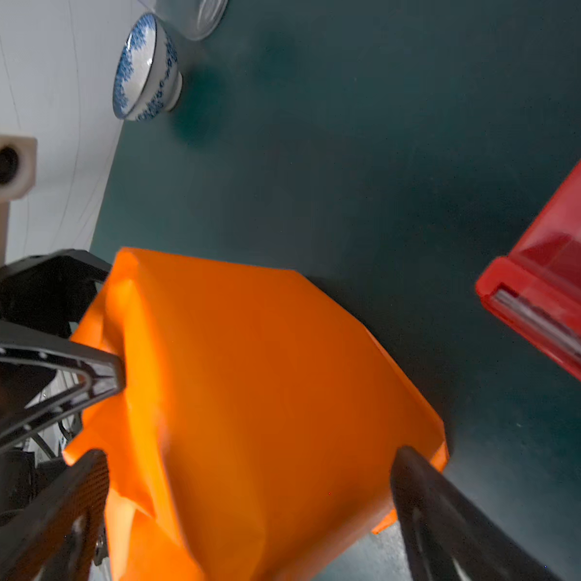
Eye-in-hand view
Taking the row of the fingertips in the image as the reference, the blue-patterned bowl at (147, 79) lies above it.
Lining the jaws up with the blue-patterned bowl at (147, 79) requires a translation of 108 mm left and 111 mm up.
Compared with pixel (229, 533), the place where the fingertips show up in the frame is higher.
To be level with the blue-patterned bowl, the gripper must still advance 364 mm.
